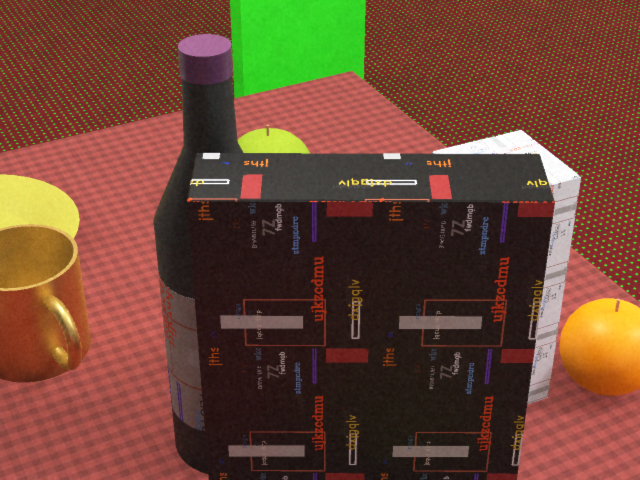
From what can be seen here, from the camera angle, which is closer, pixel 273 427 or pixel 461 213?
pixel 461 213

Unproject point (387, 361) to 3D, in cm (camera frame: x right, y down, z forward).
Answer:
(3.8, 6.8, 63.6)

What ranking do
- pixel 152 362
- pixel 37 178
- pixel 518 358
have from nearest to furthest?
1. pixel 518 358
2. pixel 152 362
3. pixel 37 178

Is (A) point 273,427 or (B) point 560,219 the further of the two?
(B) point 560,219

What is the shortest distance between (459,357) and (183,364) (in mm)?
190

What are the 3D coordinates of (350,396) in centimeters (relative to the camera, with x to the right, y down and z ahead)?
(1.7, 9.0, 65.1)

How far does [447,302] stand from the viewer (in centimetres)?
61.2

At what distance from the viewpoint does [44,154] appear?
1.14m

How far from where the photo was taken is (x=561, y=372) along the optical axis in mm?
862

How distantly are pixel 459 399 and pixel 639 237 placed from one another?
182.0cm

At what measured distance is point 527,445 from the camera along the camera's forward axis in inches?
31.42

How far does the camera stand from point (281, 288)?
1.993ft

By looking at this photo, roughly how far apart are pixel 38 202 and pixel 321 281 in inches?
20.01

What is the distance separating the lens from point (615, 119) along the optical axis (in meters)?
2.80

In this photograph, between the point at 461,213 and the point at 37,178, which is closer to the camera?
the point at 461,213

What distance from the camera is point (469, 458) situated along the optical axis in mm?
678

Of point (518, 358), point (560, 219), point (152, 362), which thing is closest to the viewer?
point (518, 358)

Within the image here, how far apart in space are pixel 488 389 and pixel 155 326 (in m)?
0.35

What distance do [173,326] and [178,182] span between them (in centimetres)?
10.0

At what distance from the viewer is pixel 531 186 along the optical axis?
58.7cm

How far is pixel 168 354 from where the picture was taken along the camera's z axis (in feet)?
2.43

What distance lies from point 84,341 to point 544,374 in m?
0.35

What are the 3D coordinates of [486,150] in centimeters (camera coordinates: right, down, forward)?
(11.1, -6.0, 75.8)
